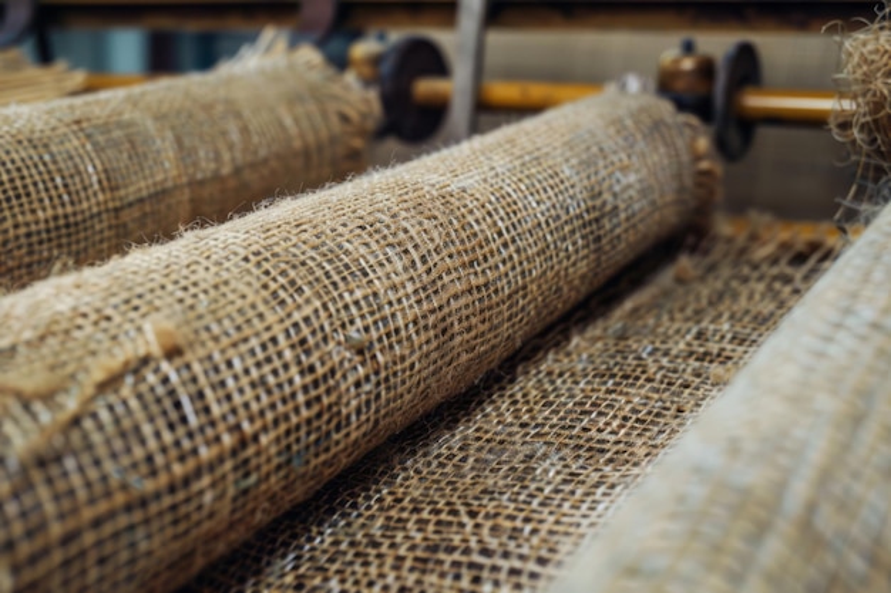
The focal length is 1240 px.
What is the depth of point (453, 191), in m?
0.922
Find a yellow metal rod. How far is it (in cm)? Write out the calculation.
Location: (574, 91)
Opposite edges: (412, 91), (843, 104)
Apparent size = √((843 - 412)² + (104 - 91)²) = 431 px
Actual size ≈ 44.3 cm
Depth = focal length × actual size / apparent size = 1240 × 44.3 / 431 = 127.5 cm
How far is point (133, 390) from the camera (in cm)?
74.2
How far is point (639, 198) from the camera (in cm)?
107.7
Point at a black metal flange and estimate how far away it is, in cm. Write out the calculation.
Location: (726, 97)
Opposite edges: (728, 159), (740, 41)
Apparent size = √((740 - 728)² + (159 - 41)²) = 119 px
Actual size ≈ 12.2 cm
Depth = focal length × actual size / apparent size = 1240 × 12.2 / 119 = 127.1 cm
